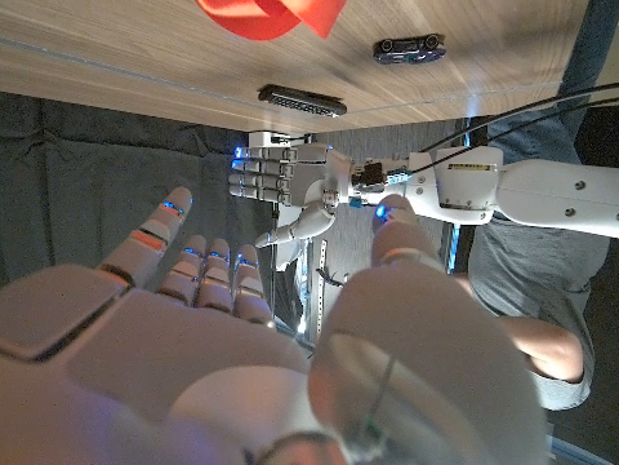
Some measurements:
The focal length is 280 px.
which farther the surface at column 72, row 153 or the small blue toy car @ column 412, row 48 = The surface at column 72, row 153.
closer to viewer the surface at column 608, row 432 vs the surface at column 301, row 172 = The surface at column 301, row 172.
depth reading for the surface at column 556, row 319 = 39.3 inches.
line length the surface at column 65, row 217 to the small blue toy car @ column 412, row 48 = 30.2 inches.
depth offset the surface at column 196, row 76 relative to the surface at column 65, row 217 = -8.3 inches.
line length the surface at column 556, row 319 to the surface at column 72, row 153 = 56.2 inches.
